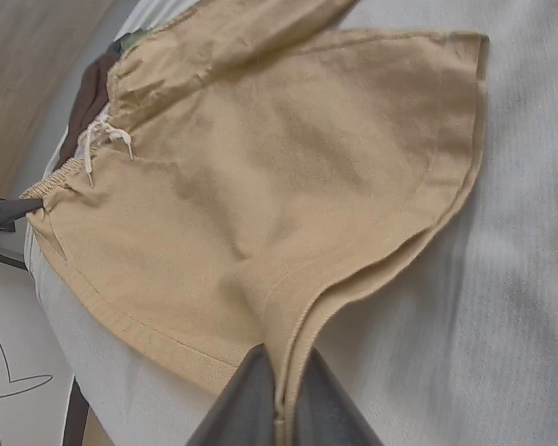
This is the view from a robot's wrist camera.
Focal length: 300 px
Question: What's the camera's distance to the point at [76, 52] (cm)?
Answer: 79.0 cm

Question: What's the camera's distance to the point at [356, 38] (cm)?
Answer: 18.8 cm

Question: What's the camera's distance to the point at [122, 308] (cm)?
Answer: 21.4 cm

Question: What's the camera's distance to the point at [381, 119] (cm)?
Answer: 16.0 cm

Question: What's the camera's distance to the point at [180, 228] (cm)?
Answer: 23.0 cm

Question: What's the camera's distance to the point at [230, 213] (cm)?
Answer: 20.0 cm

